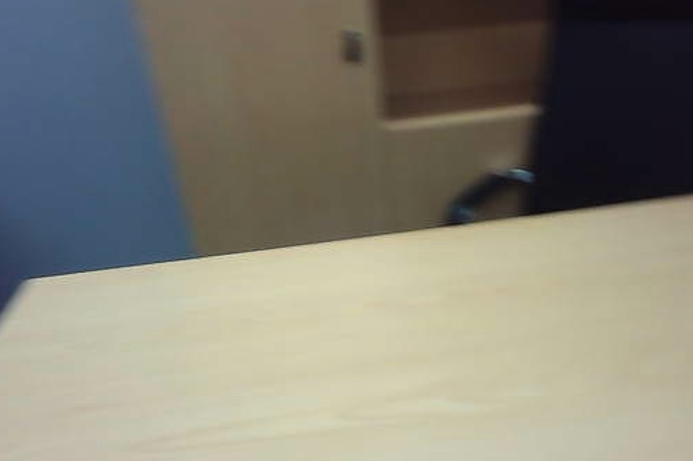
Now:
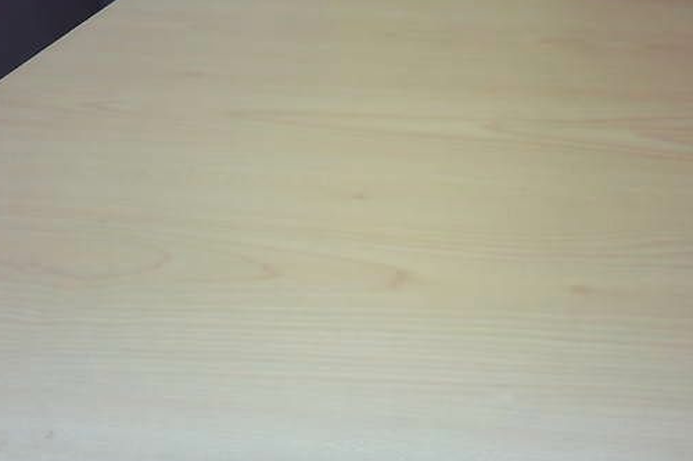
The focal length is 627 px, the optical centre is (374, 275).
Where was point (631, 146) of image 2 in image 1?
[443, 410]
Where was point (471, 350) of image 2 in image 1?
out of view
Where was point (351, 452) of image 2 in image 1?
out of view
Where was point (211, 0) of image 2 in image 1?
[87, 310]
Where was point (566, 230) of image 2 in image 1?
out of view
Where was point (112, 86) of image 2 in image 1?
[14, 439]
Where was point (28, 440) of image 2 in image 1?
out of view
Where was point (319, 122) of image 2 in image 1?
[201, 440]
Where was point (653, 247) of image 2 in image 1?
out of view
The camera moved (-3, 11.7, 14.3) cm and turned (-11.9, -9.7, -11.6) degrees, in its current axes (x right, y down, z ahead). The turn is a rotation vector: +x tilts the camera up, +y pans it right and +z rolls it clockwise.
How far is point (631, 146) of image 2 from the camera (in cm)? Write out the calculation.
Same point in image 1: (443, 410)
Lens distortion: small
With the camera's turn undone = (443, 410) rotated by (11.9, 9.7, 11.6) degrees = (534, 302)
Parallax in y = 302 - 146 = 156 px
Pixels from centre = 302 - 275 = 27 px
Depth = (focal length * move down - pixels from centre * move ahead) / parallax = (627 * 11.7 - 27 * 14.3) / 156 = (7335.9 - 386.1) / 156 = 6949.8 / 156 = 44.6 cm
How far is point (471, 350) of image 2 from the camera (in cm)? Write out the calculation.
Same point in image 1: out of view, so can't triangulate
Estimated depth ~ 28.5 cm
